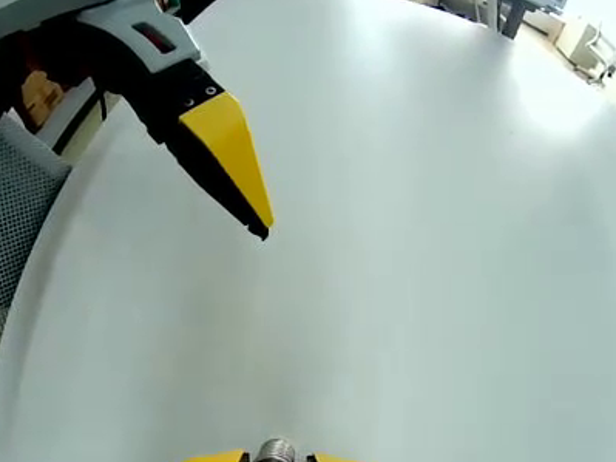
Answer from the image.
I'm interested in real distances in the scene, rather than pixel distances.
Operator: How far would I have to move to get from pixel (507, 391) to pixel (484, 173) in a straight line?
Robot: ~16.2 cm
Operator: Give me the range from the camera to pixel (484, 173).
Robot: ~23.4 cm
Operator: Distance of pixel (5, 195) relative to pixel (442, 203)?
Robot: ~32.3 cm
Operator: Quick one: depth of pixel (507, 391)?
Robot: ~15.1 cm
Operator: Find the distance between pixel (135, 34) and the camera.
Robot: ~9.3 cm
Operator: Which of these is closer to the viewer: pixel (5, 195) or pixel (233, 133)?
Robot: pixel (233, 133)
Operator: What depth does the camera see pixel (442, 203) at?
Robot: ~21.3 cm
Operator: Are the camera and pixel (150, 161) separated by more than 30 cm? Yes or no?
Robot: no
